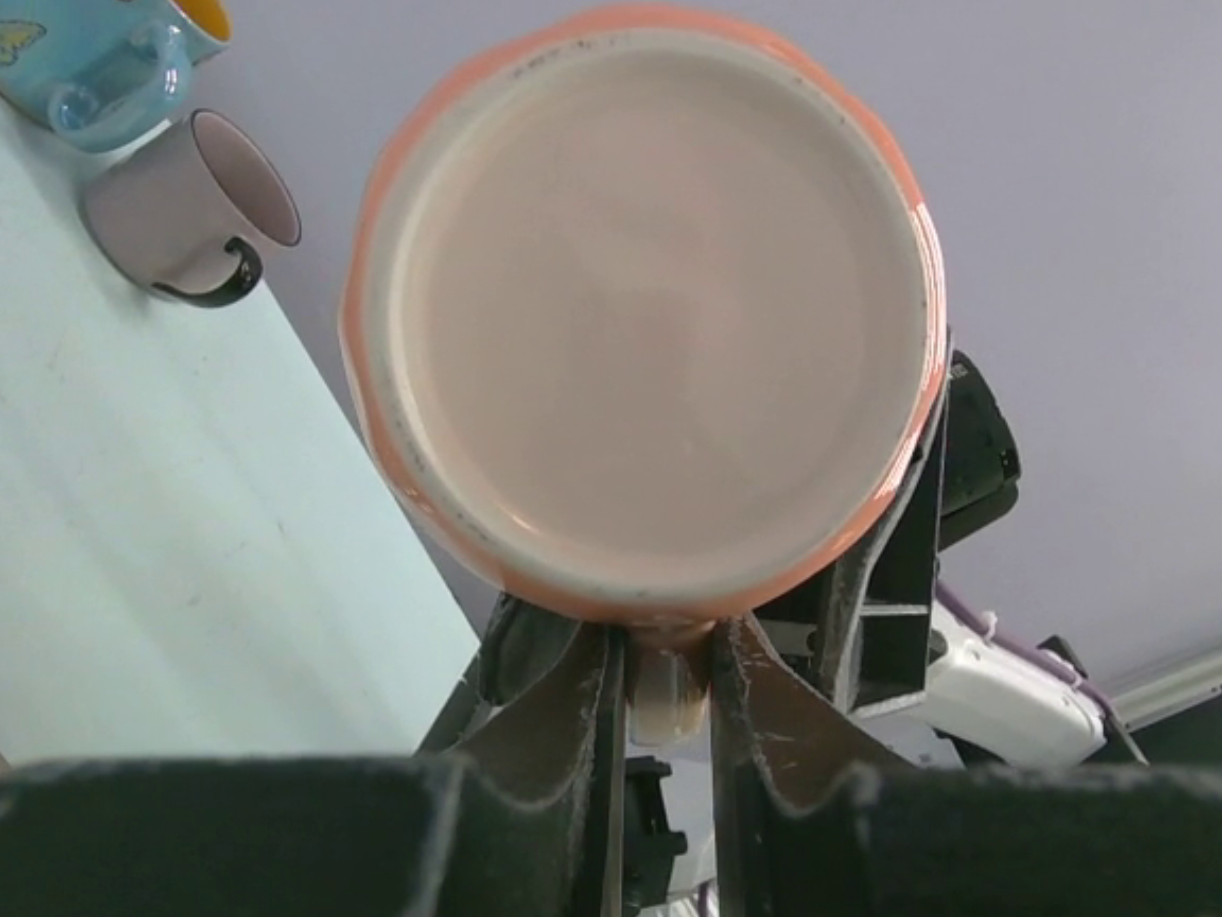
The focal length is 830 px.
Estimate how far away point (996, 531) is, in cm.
76.1
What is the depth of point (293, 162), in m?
0.689
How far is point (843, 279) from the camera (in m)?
0.106
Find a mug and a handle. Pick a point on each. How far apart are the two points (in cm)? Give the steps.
Mug: at (181, 215), depth: about 46.9 cm
Handle: at (238, 285), depth: about 48.4 cm
Gap across the image: about 4.4 cm
Depth gap = 48.4 - 46.9 = 1.5 cm
Distance = sqrt(gap across the image^2 + depth gap^2) = sqrt(4.4^2 + 1.5^2) = 4.6 cm
